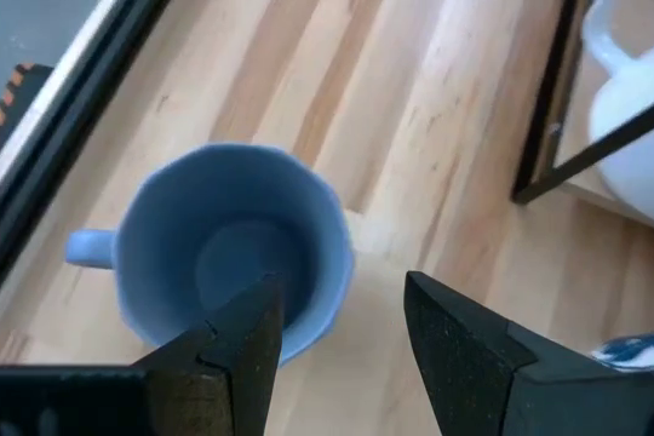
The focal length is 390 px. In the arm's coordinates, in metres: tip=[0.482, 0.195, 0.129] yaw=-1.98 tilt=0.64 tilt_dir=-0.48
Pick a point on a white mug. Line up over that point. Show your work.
White mug: at (648, 171)
Where the gripper would land: (337, 300)
Gap right in the picture ~ 0.165 m
Gap up in the picture ~ 0.068 m
Picture right, in the arm's axes = (cos(yaw), sin(yaw)) = (cos(-1.98), sin(-1.98)) = (-0.398, -0.917)
Picture up, in the arm's axes = (-sin(yaw), cos(yaw)) = (0.917, -0.398)
Move = gap right * picture right + gap up * picture up = 0.165 * (-0.398, -0.917) + 0.068 * (0.917, -0.398) = (-0.003, -0.178) m
Target = tip + move = (0.482, 0.195) + (-0.003, -0.178) = (0.479, 0.017) m
Distance to move = sqrt((-0.003)**2 + (-0.178)**2) = 0.178 m
Lined up to begin with (within 0.02 m)? 0.178 >= 0.02, so no
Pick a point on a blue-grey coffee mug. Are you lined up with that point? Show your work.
Blue-grey coffee mug: at (234, 219)
Where the gripper would land: (337, 300)
Gap right in the picture ~ -0.046 m
Gap up in the picture ~ 0.044 m
Picture right, in the arm's axes = (cos(yaw), sin(yaw)) = (cos(-1.98), sin(-1.98)) = (-0.398, -0.917)
Picture up, in the arm's axes = (-sin(yaw), cos(yaw)) = (0.917, -0.398)
Move = gap right * picture right + gap up * picture up = -0.046 * (-0.398, -0.917) + 0.044 * (0.917, -0.398) = (0.059, 0.025) m
Target = tip + move = (0.482, 0.195) + (0.059, 0.025) = (0.541, 0.220) m
Distance to move = sqrt(0.059**2 + 0.025**2) = 0.064 m
Lined up (within 0.02 m)? 0.064 >= 0.02, so no
